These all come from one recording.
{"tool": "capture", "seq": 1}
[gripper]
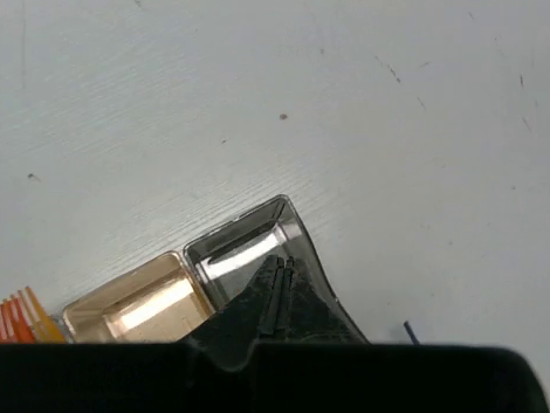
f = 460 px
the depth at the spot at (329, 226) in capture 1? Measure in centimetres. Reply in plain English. It's roughly 38.3 centimeters from the lens.
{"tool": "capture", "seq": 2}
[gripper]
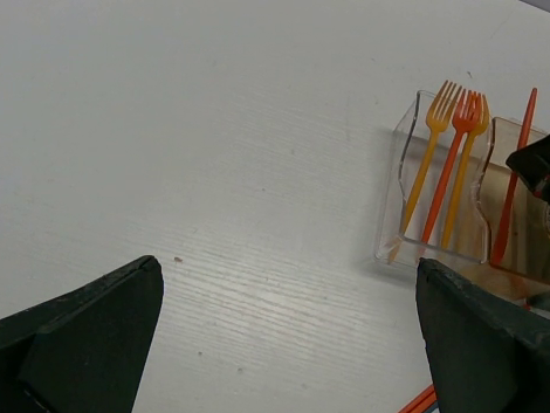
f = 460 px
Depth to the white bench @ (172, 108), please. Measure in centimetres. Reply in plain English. Depth: 45.2 centimeters.
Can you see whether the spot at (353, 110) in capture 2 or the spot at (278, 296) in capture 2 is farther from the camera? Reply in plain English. That's the spot at (353, 110) in capture 2.
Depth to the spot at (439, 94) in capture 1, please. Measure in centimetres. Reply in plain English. It's roughly 41.6 centimeters from the lens.
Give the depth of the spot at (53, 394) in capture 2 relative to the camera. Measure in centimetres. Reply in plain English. Roughly 8.9 centimeters.
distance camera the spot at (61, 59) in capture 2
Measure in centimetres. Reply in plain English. Roughly 45.3 centimeters from the viewpoint.
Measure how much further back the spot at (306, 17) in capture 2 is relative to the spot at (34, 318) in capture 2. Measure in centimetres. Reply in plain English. The spot at (306, 17) in capture 2 is 43.5 centimeters farther back.
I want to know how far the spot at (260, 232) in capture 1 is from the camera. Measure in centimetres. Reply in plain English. I'd say 37.3 centimeters.
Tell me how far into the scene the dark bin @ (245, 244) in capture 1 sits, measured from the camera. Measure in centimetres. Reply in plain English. The camera is 37.2 centimeters from the dark bin @ (245, 244) in capture 1.
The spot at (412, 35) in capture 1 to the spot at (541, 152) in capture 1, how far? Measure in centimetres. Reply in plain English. Around 16.2 centimeters.
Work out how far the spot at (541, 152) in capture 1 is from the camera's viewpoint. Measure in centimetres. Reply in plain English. I'd estimate 41.2 centimeters.
